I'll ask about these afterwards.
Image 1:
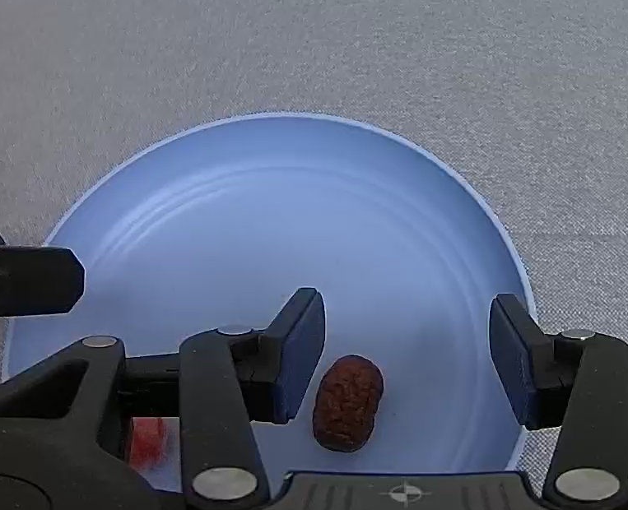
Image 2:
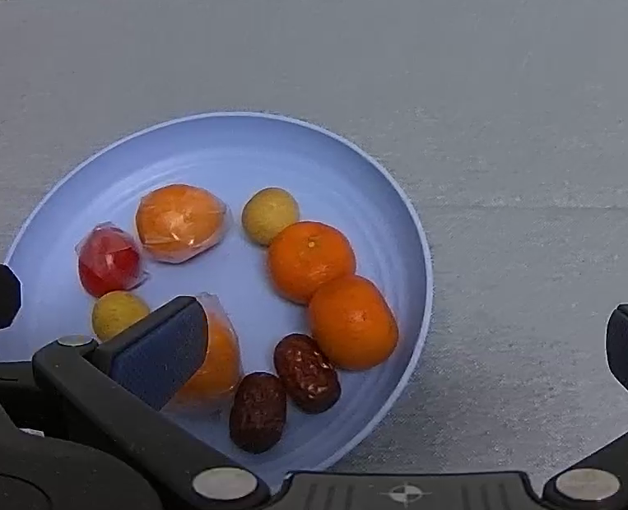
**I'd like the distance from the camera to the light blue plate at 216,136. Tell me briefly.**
Estimated at 0.32 metres.

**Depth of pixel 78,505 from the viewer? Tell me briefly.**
I'd estimate 0.06 metres.

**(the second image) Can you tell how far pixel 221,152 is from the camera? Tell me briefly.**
The camera is 0.32 metres from pixel 221,152.

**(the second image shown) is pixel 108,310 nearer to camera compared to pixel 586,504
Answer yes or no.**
no

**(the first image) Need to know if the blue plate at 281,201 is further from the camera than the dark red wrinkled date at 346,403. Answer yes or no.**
yes

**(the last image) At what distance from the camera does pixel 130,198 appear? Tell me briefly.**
Roughly 0.31 metres.

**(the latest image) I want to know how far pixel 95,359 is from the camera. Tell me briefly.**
I'd estimate 0.10 metres.

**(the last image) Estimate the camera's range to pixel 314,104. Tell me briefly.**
It's roughly 0.35 metres from the lens.

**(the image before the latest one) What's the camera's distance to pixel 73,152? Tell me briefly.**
Somewhere near 0.30 metres.

